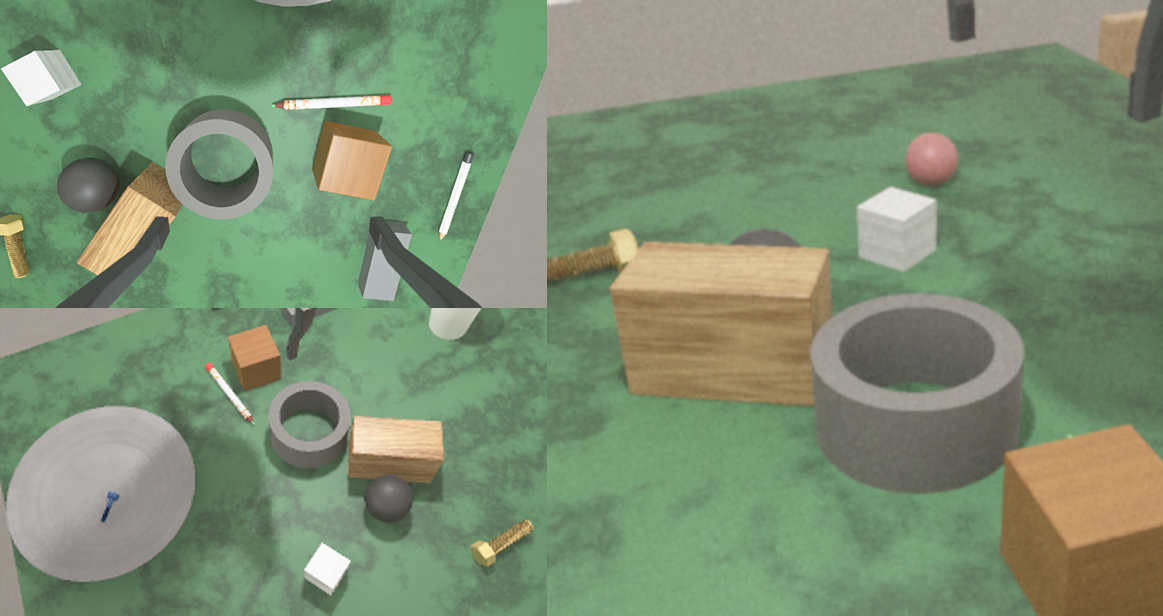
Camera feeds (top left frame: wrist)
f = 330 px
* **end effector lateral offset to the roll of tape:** Left: 63 mm.
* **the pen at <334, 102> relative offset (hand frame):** Right: 66 mm, up: 20 mm, forward: 183 mm.
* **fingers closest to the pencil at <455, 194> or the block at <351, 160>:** The block.
